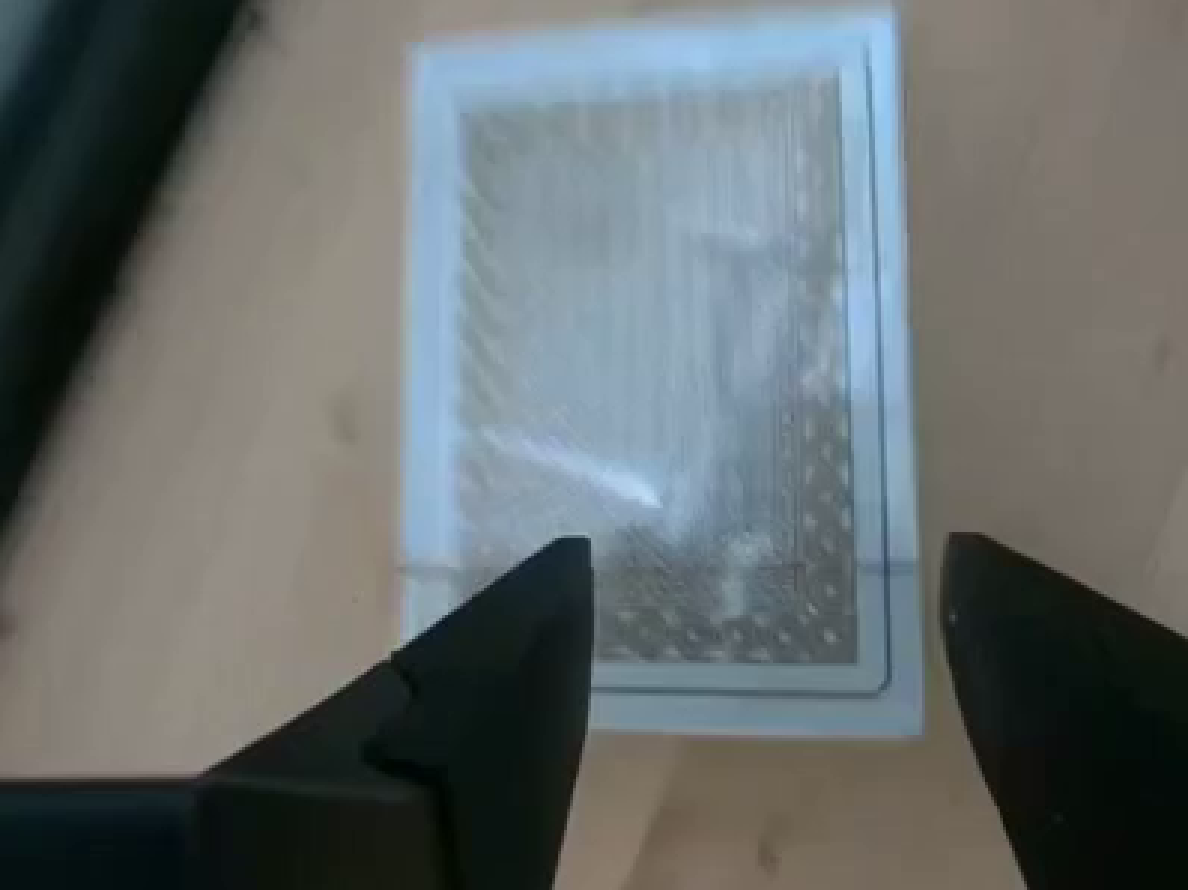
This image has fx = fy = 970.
Give your best guess for how wide the single card at (658, 362) is. (Unit: metres) Format: JSON
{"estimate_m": 0.073}
